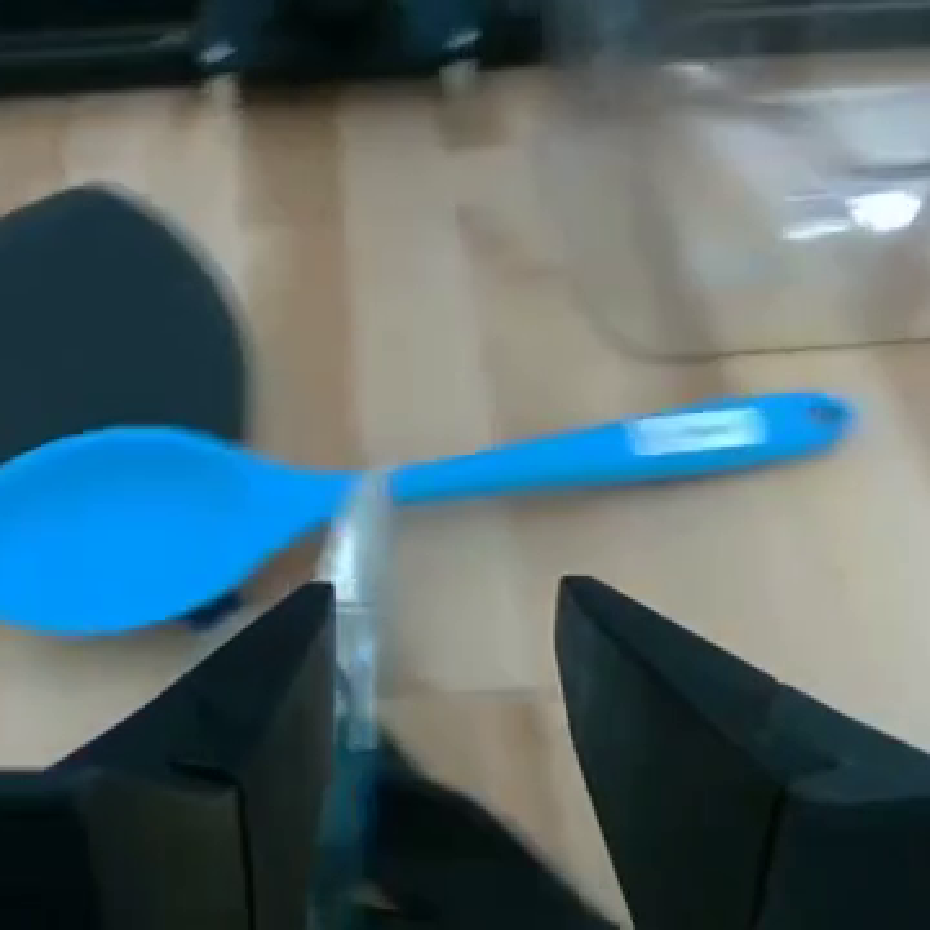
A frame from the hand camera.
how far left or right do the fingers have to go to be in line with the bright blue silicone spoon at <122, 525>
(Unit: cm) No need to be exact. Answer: 8 centimetres left
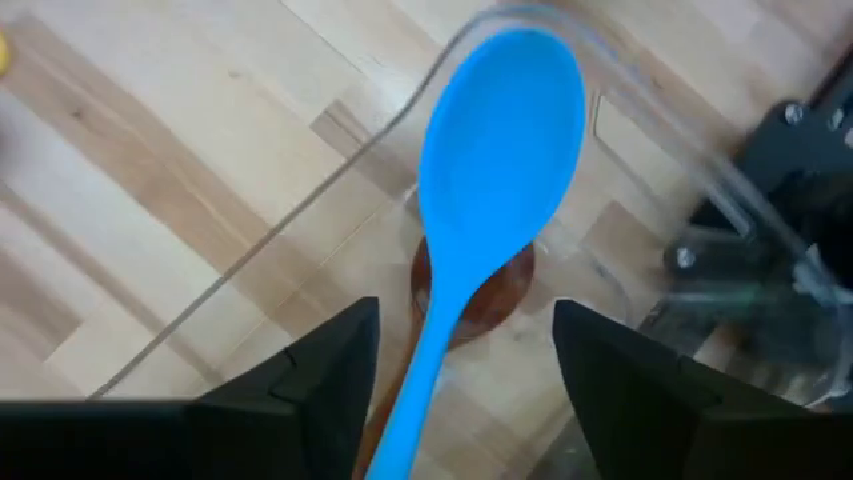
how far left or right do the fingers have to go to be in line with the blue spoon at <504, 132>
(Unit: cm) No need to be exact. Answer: 2 centimetres right
